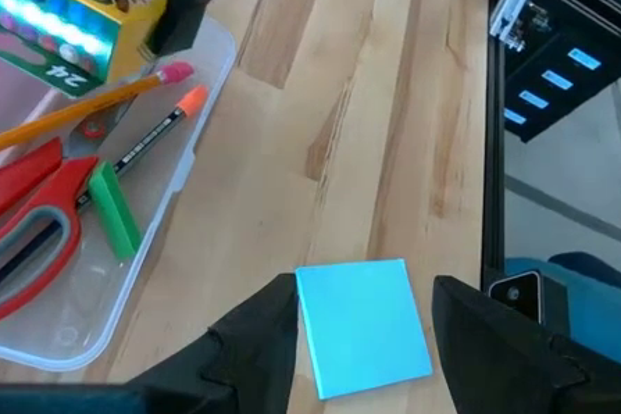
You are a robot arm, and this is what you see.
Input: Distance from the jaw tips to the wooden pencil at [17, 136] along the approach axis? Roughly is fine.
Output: Roughly 12 cm ahead of the tips.
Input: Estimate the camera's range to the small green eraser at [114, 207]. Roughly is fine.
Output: I'd say 22 cm.
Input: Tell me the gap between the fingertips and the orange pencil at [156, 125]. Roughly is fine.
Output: I'd put it at 21 cm.
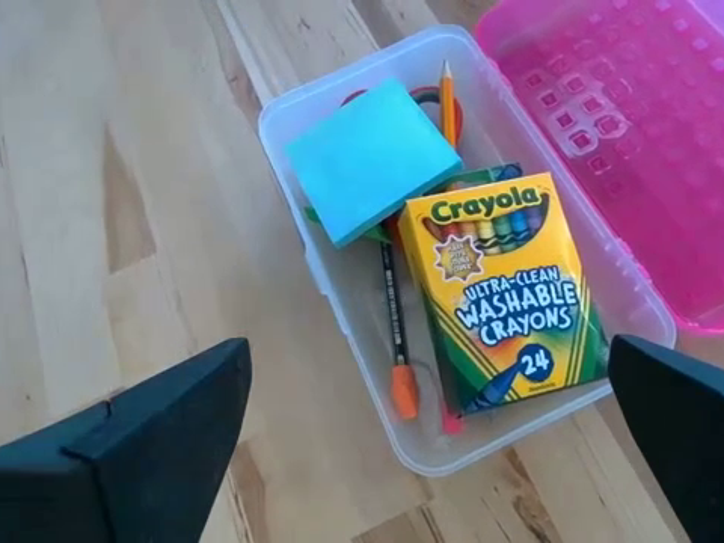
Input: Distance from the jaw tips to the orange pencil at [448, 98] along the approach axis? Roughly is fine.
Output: Roughly 19 cm ahead of the tips.
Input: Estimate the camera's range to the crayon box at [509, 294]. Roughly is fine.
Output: I'd say 21 cm.
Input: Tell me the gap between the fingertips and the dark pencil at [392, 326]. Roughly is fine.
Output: I'd put it at 15 cm.
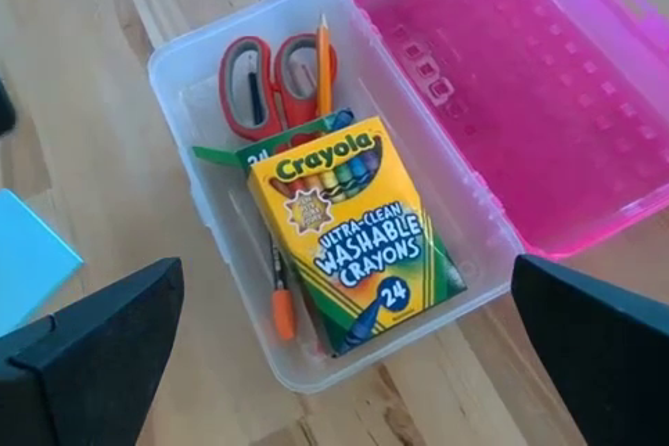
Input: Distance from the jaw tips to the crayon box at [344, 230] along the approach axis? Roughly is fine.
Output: Roughly 9 cm ahead of the tips.
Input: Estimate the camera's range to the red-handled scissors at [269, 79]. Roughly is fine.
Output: I'd say 28 cm.
